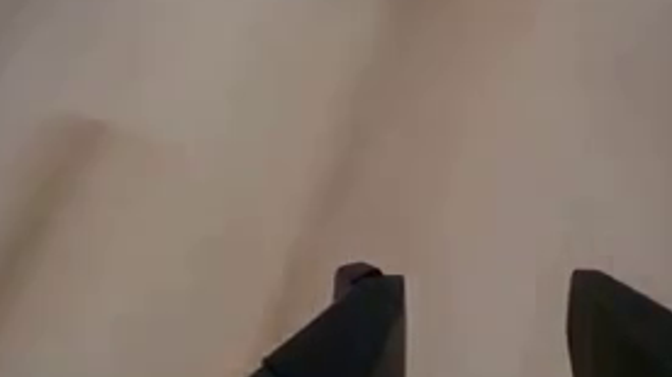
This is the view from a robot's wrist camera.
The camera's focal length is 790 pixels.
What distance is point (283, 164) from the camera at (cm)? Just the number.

24.0

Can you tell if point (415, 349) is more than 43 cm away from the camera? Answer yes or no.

No.

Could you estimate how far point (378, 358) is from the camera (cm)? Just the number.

7.9

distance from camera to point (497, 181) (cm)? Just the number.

22.9

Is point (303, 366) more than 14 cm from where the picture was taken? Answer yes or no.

No.

